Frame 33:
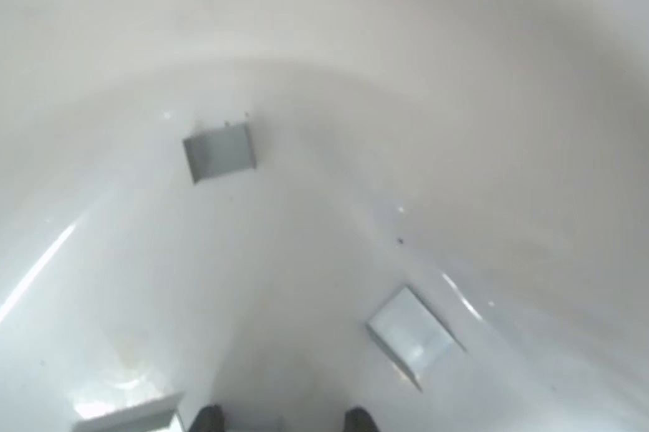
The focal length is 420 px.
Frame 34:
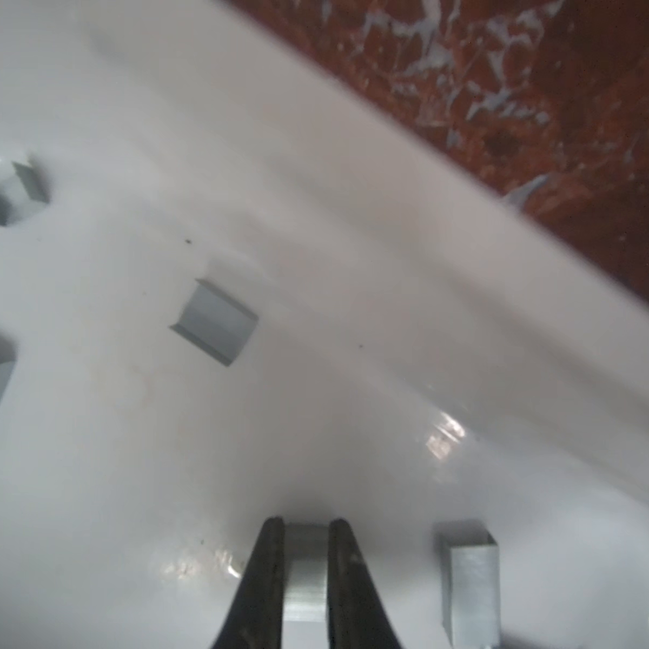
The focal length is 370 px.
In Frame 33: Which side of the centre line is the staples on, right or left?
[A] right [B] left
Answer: B
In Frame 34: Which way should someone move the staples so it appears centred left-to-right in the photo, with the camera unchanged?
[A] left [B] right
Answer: B
